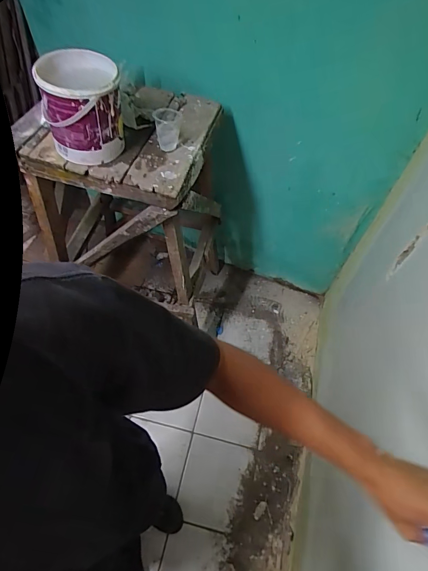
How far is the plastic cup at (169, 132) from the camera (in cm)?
95.3
